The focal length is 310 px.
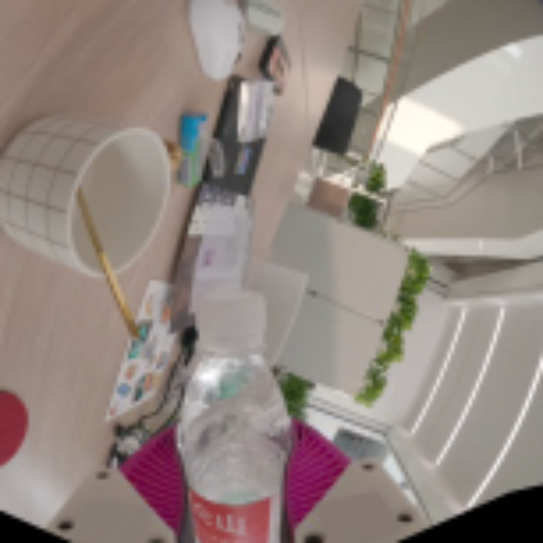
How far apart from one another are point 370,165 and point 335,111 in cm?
190.6

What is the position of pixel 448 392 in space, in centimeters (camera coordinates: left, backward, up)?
(-450.0, -630.6, -281.1)

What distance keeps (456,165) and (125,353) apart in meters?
5.354

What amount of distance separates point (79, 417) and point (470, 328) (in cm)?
851.8

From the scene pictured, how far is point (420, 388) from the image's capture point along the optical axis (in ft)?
24.030

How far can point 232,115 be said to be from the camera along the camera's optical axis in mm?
350

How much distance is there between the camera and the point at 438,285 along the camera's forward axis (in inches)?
302.38

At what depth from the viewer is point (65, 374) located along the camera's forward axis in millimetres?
231

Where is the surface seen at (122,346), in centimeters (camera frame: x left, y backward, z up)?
(17.4, -32.6, -8.6)

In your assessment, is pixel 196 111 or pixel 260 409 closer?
pixel 260 409

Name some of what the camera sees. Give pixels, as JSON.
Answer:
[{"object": "pale wooden bench", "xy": [51, 47]}]

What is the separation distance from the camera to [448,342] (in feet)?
24.325

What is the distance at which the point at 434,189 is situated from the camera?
16.841 feet

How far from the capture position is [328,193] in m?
3.028

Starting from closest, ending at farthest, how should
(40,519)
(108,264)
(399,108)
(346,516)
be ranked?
(346,516) < (108,264) < (40,519) < (399,108)

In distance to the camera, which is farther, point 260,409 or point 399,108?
point 399,108

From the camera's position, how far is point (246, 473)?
99 mm

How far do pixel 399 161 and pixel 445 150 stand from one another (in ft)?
2.876
